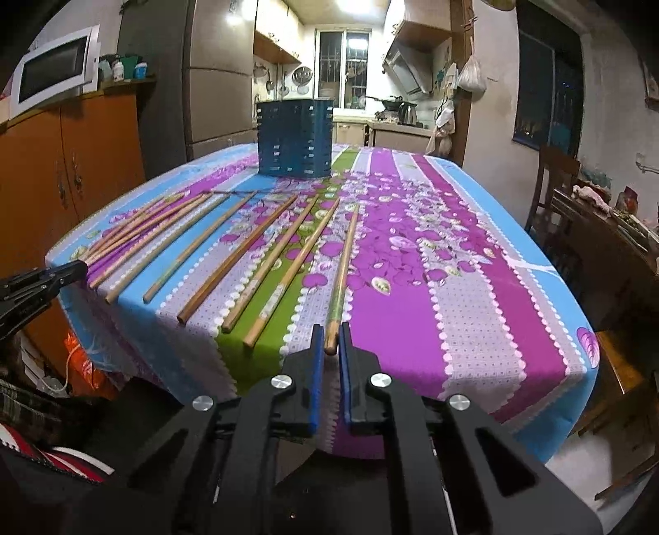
Compare the depth of the spot at pixel (470, 118) and the spot at pixel (445, 408). Which is farther? Use a full sentence.
Answer:
When the spot at pixel (470, 118) and the spot at pixel (445, 408) are compared by camera distance, the farther is the spot at pixel (470, 118).
Compare the depth of the spot at pixel (392, 266) and the spot at pixel (436, 103). Which is farther? Use a full sentence.
Answer:
When the spot at pixel (392, 266) and the spot at pixel (436, 103) are compared by camera distance, the farther is the spot at pixel (436, 103).
Compare the depth of the spot at pixel (418, 358) and the spot at pixel (202, 266). Which is farther? Use a full sentence.
Answer:
When the spot at pixel (418, 358) and the spot at pixel (202, 266) are compared by camera distance, the farther is the spot at pixel (202, 266).
Camera-to-spot at pixel (213, 233) range? Use a full sentence.
Answer:
Seen from the camera, the spot at pixel (213, 233) lies at a depth of 251 millimeters.
How distant is the spot at pixel (470, 118) from the spot at pixel (392, 266)? Reply in plain English.
Answer:
Straight-line distance, the spot at pixel (392, 266) to the spot at pixel (470, 118): 1560 millimeters.
